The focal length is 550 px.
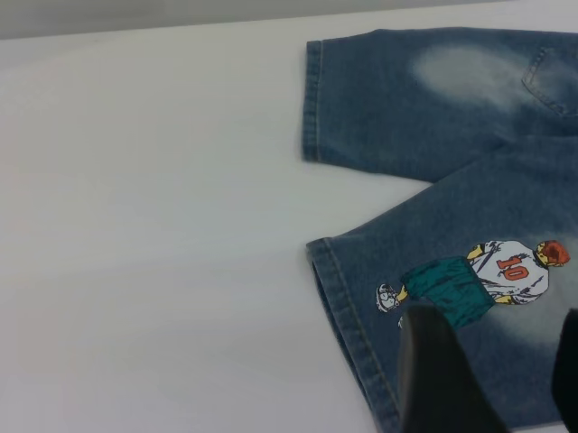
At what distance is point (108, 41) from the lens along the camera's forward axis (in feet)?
2.215

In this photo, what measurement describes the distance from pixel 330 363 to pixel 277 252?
11.3 centimetres

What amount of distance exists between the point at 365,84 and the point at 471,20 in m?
0.182

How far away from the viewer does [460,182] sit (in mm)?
525

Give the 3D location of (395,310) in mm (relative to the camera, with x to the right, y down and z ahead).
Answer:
(82, 72, 454)

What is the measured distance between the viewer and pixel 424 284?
465 millimetres

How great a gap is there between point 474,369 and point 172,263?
0.876ft

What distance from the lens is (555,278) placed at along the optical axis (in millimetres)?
471

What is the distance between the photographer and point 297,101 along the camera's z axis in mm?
611

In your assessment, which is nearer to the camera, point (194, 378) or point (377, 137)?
point (194, 378)

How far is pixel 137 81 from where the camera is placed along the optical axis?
63.4 cm

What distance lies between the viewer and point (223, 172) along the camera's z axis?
1.816 feet

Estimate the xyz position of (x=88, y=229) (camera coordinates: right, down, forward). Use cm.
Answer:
(-19.1, 0.6, 51.6)

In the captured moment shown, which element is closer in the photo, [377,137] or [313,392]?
[313,392]

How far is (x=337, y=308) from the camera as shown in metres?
0.460

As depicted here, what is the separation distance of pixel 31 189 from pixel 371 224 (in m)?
0.332

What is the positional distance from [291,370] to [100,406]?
0.146 meters

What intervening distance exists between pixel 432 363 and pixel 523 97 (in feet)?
1.874

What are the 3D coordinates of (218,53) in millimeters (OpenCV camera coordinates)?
(-91, -202, 660)

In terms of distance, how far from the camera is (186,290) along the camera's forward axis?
47.7 centimetres
